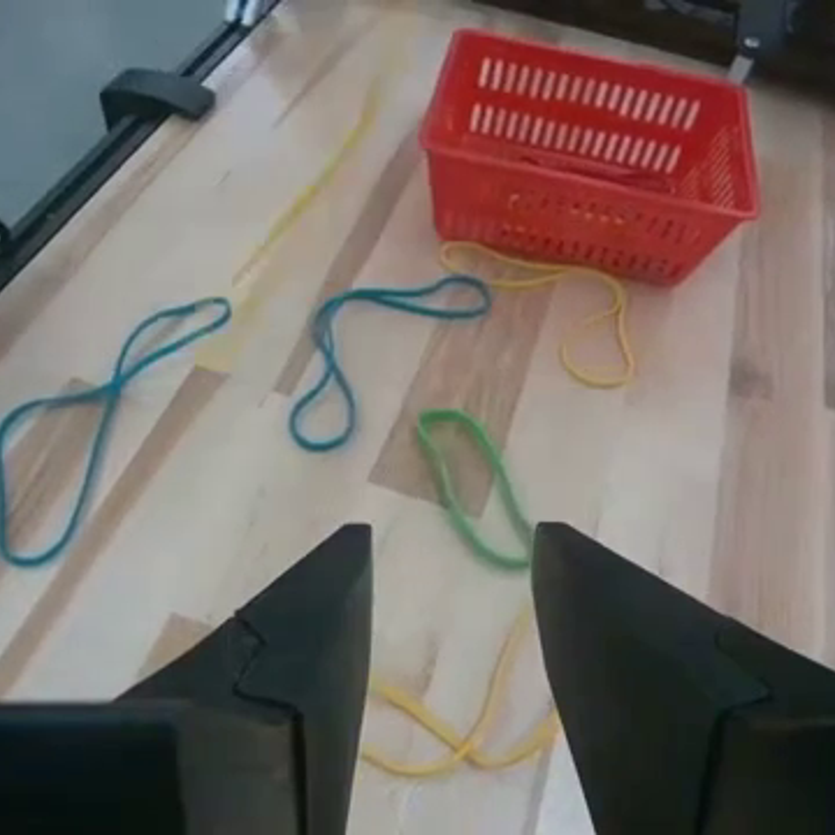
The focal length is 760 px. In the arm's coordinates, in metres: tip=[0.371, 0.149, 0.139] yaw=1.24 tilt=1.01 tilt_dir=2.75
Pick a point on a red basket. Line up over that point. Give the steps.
Red basket: at (590, 149)
Spot straight below the gripper: (366, 782)
Offset right in the picture ≈ 0.118 m
Offset up in the picture ≈ 0.329 m
Picture right, in the arm's axes = (cos(yaw), sin(yaw)) = (cos(1.24), sin(1.24)) = (0.325, 0.946)
Picture up, in the arm's axes = (-sin(yaw), cos(yaw)) = (-0.946, 0.325)
Move = offset right * picture right + offset up * picture up = 0.118 * (0.325, 0.946) + 0.329 * (-0.946, 0.325) = (-0.273, 0.219) m
Target = tip + move = (0.371, 0.149) + (-0.273, 0.219) = (0.098, 0.368) m
Distance to move = sqrt((-0.273)^2 + 0.219^2) = 0.350 m
Already lined up (within 0.02 m)? 0.350 >= 0.02, so no
